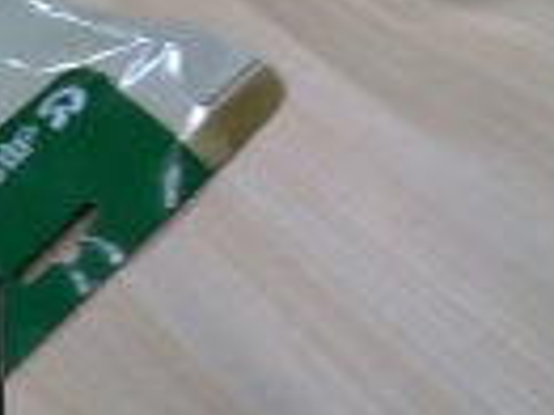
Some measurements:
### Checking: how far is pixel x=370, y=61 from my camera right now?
8.7 inches.

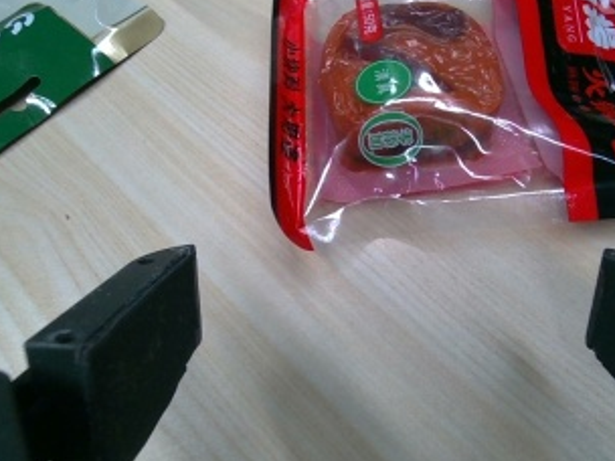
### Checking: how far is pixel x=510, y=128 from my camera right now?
5.1 inches.

